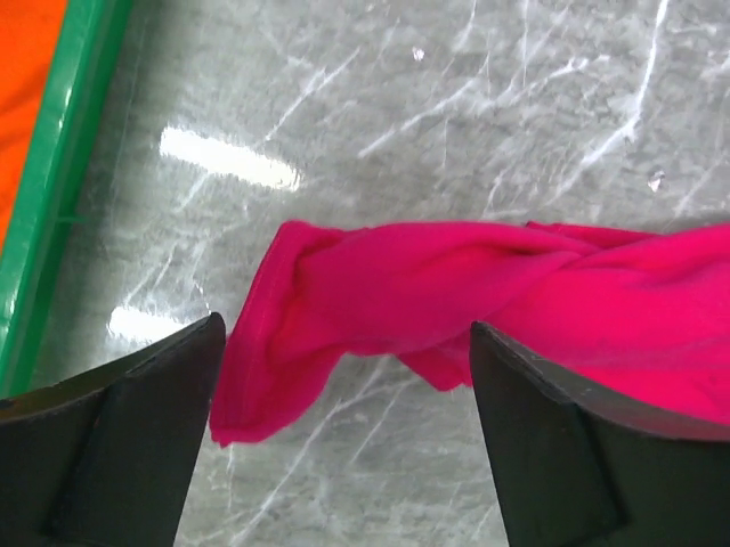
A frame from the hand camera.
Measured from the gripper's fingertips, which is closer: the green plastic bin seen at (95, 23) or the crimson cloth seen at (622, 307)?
the green plastic bin
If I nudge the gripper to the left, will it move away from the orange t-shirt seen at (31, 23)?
nope
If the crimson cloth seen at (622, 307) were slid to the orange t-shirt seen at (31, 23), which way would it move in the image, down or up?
up
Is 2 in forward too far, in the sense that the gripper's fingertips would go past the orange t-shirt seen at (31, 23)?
nope
